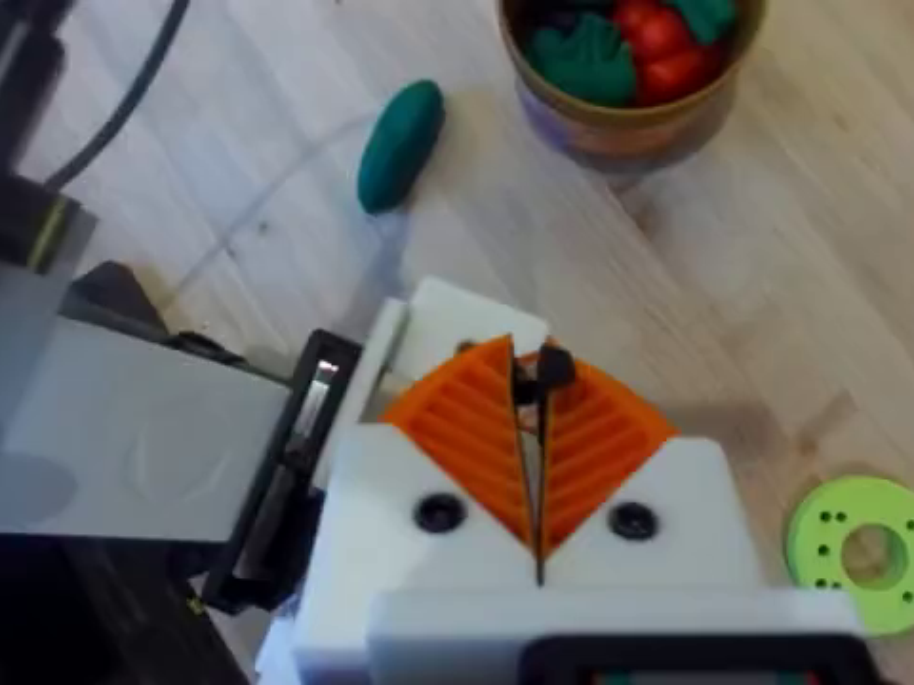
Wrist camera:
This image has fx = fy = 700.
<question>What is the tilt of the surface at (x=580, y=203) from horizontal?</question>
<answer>0°</answer>
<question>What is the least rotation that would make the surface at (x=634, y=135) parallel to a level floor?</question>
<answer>84°</answer>
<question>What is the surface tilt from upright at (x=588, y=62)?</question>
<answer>80°</answer>
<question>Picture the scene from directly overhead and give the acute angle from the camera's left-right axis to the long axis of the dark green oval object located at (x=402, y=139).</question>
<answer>64°</answer>
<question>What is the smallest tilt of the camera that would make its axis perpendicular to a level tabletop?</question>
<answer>9°</answer>
